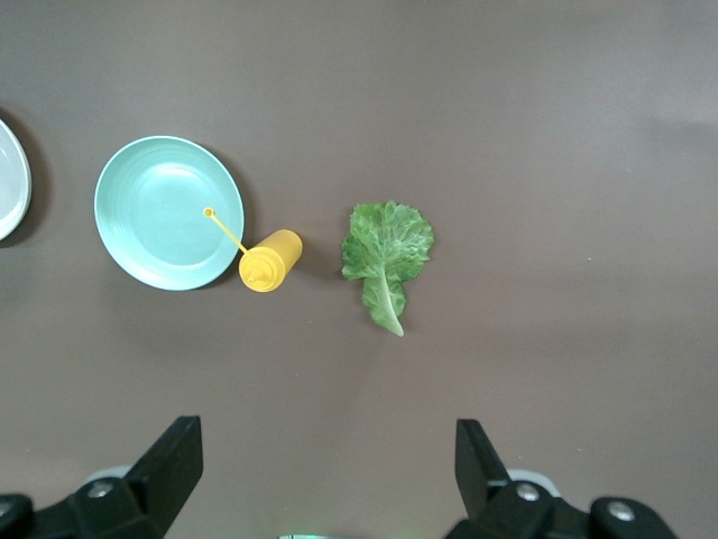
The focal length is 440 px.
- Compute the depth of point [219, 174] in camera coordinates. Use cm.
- About 54.7 centimetres from the camera.
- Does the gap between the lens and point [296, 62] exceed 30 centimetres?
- yes
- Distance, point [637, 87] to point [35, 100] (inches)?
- roughly 29.8 inches
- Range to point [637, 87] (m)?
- About 0.514 metres from the camera.
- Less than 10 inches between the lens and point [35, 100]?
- no
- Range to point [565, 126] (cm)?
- Its depth is about 52.8 centimetres.
